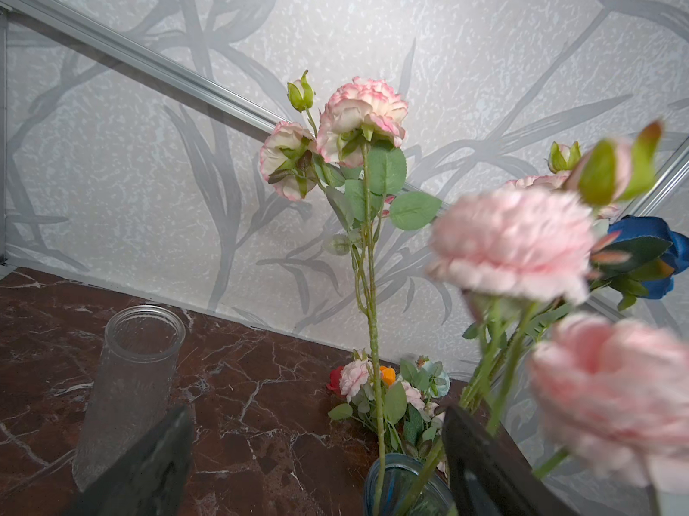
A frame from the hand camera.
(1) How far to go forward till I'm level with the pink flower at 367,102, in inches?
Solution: 8.2 in
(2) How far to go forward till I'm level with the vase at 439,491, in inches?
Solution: 3.0 in
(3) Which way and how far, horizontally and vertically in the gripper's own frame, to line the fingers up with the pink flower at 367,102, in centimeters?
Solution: right: 4.6 cm; up: 8.7 cm
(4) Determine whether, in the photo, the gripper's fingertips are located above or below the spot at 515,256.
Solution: below
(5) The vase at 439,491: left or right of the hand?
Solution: right
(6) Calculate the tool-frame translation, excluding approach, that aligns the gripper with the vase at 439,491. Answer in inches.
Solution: right: 4.3 in; down: 7.7 in
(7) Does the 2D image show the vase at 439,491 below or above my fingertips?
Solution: below
